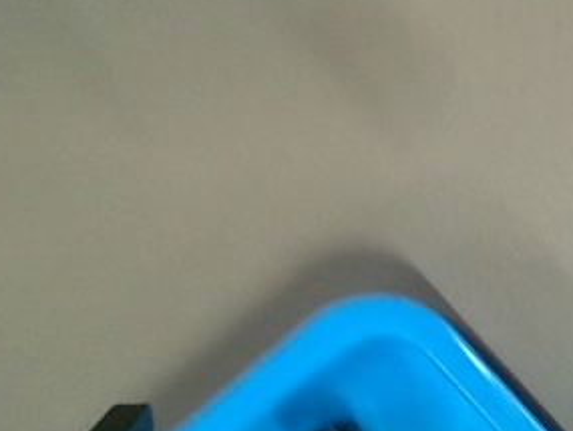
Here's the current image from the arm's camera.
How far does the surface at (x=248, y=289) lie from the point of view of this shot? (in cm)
32.8 cm
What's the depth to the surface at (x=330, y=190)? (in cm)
31.0 cm
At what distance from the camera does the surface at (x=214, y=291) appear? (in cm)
33.1 cm
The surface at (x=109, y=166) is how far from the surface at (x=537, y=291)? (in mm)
178 mm
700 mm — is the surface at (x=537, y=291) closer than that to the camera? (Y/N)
Y
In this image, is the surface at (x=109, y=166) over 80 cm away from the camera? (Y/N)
N
